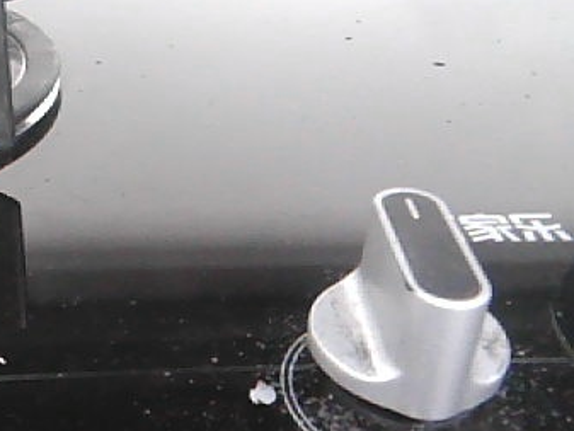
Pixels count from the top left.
Side to side, the width of the knob at pixel 413,329 is about 4 cm.
